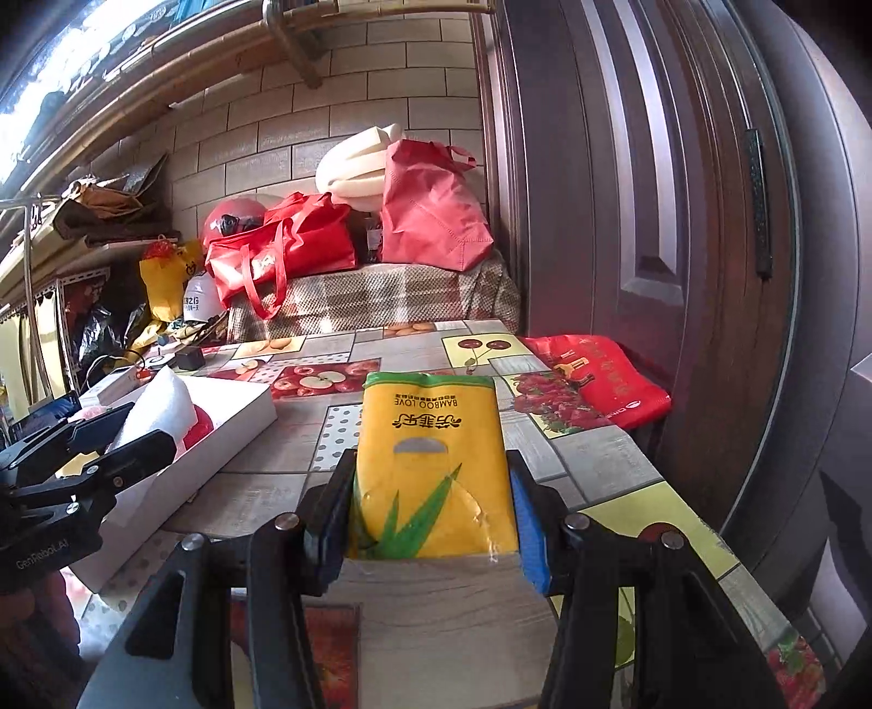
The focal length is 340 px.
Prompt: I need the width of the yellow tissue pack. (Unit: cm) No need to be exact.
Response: 5 cm.

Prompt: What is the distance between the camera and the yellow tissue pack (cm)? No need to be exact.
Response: 10 cm.

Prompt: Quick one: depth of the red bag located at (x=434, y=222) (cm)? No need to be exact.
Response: 69 cm.

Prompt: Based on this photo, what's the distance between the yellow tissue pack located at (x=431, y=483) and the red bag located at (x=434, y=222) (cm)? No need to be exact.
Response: 69 cm.

